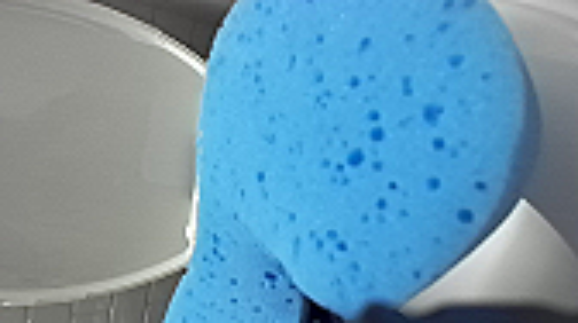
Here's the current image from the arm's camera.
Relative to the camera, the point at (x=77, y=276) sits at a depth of 0.374 m.
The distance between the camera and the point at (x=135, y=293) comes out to 0.719 m.
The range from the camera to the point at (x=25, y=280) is 0.352 m.
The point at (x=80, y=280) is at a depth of 0.374 m.
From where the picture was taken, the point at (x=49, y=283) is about 0.361 m away.
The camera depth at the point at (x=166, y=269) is 0.403 m.
